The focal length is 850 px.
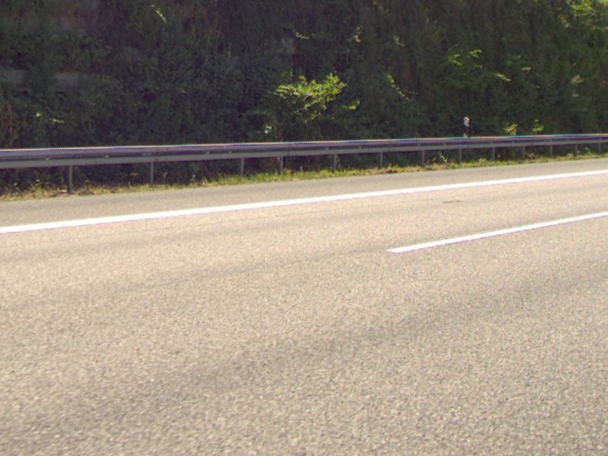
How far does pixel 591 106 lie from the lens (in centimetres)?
3838

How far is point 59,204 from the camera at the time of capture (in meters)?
12.5

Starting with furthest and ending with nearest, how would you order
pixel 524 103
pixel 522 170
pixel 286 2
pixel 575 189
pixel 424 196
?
pixel 524 103 > pixel 286 2 > pixel 522 170 > pixel 575 189 > pixel 424 196

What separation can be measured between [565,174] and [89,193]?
11.9 meters

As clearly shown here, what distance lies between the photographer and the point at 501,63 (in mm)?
33388

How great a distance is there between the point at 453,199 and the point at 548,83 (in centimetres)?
2308

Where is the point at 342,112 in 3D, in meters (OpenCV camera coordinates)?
(1.08, -3.24, 25.02)

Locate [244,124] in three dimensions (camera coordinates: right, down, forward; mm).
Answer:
(-1503, -2505, 21549)

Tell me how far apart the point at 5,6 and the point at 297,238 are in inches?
412

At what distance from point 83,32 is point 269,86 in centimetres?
578

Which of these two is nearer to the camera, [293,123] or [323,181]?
[323,181]

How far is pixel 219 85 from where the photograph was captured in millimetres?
21593

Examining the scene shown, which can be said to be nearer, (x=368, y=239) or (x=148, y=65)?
(x=368, y=239)

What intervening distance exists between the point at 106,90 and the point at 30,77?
6.59 feet

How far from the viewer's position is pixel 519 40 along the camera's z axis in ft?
114

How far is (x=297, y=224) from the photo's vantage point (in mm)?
11041

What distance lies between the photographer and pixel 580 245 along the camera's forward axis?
33.1 feet

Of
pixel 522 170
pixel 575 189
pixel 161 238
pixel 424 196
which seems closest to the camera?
pixel 161 238

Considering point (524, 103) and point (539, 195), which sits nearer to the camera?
point (539, 195)

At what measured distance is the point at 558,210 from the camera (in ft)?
44.4

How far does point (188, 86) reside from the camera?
2024 cm

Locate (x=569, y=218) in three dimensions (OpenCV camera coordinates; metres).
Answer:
(3.48, -0.17, 12.36)

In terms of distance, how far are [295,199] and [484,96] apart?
19.7 meters
